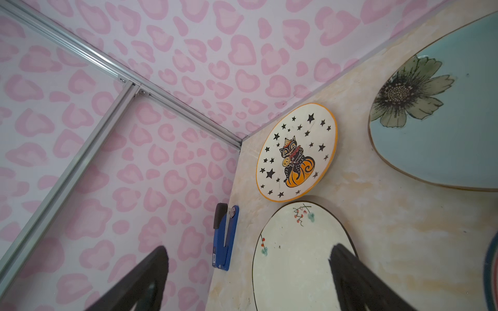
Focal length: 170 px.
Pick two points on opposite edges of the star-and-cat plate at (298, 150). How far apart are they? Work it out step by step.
True size ≈ 21.3 cm
Opposite edges: (268, 199), (325, 107)
Size in the image = √((325 − 268)² + (199 − 107)²) = 108 px
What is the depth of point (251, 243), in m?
0.400
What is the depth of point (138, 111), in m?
0.548
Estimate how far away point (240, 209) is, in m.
0.491
